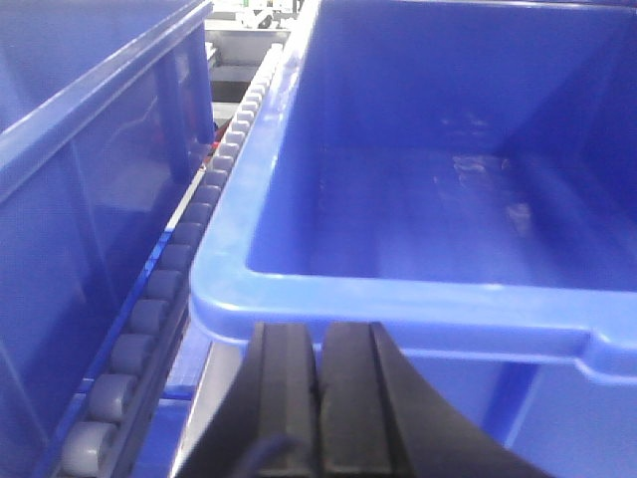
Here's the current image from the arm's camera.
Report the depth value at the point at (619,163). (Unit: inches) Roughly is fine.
20 in
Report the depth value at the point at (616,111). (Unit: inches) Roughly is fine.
20 in
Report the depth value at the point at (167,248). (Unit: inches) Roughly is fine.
18 in
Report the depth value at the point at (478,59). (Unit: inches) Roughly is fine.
21 in
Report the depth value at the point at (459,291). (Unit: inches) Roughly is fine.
6 in
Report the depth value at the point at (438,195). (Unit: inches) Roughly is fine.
20 in
